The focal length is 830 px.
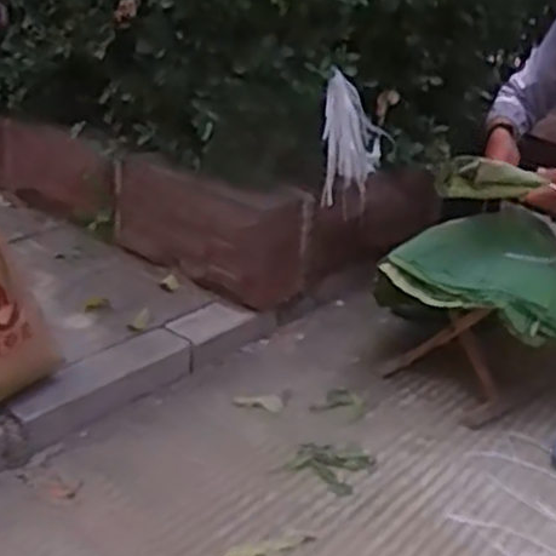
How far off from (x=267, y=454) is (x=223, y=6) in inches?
39.11

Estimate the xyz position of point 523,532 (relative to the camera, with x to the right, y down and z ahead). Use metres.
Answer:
(0.440, 0.455, 1.531)

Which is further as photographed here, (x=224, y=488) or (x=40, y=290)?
(x=40, y=290)

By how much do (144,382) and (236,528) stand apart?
498 mm

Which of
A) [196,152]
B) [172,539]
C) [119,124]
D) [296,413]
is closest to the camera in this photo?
[172,539]

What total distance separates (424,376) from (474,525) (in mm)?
497

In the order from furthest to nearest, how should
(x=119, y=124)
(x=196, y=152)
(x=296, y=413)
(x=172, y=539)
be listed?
(x=119, y=124), (x=196, y=152), (x=296, y=413), (x=172, y=539)

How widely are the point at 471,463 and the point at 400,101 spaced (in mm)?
1074

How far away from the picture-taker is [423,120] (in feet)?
7.80

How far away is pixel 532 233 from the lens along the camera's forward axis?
5.966ft

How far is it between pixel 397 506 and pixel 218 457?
352mm

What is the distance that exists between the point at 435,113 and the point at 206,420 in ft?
3.92

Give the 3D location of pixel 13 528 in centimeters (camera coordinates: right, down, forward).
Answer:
(-44.8, 42.3, 140.7)

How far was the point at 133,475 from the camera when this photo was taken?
155.1cm

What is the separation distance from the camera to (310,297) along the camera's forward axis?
2146mm

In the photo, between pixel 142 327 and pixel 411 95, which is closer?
pixel 142 327

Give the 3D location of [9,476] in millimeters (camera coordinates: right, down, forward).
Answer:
(-497, 366, 1531)

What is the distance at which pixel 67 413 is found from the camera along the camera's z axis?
5.432 feet

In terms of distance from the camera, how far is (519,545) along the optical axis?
1.50 metres

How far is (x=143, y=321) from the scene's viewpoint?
6.451ft

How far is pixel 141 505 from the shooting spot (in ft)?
4.85

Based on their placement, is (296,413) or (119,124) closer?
(296,413)

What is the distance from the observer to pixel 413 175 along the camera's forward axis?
7.797 ft
